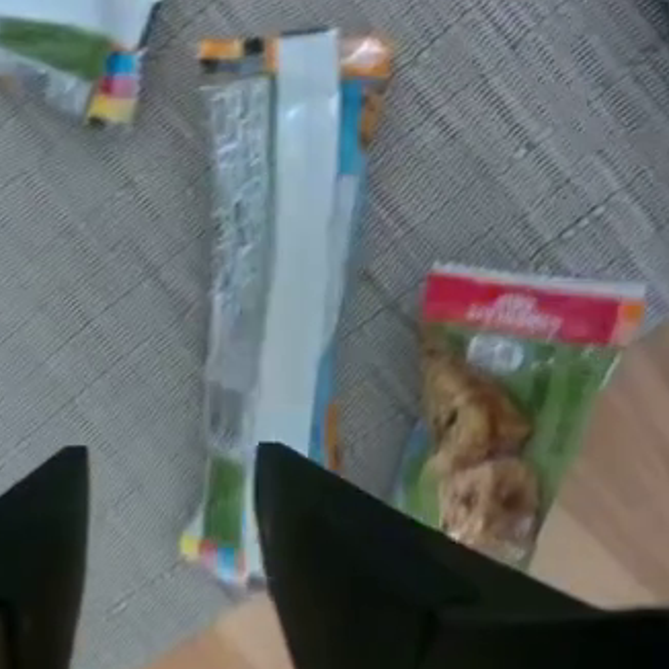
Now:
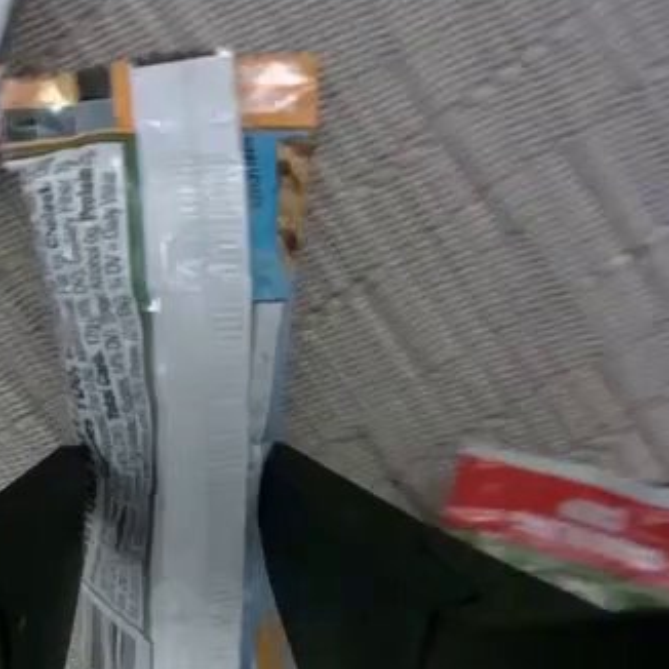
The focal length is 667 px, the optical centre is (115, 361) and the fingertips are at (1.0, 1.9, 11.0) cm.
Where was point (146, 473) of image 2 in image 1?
[259, 281]
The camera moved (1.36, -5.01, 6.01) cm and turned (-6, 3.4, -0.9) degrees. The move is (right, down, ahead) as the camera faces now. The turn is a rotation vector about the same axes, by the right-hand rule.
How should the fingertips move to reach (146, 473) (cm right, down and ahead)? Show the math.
Match in image 1: (259, 281)
Lens distortion: small
With the camera's turn undone = (259, 281) rotated by (6, -3.4, 0.9) degrees = (222, 212)
Parallax in y = 212 - 473 = -261 px
Pixels from centre = 212 - 361 = -149 px
Depth = (focal length · move down - pixels from centre · move ahead) / parallax = (667 · (-5.01) - (-149) · 6.01) / (-261) = (-3341.67 - (-895.49)) / (-261) = -2446.18 / (-261) = 9.4 cm
Right of the camera = (x - centre x) · depth / focal length = (146 - 115) · 9.4 / 667 = 0.4 cm
Down from the camera = (y - centre y) · depth / focal length = (473 - 361) · 9.4 / 667 = 1.6 cm
Offset = (right, down, depth) - fingertips = (0.4, 1.6, 9.4) - (1.0, 1.9, 11.0) = (-0.6, -0.3, -1.6) cm
Between the fingers? yes
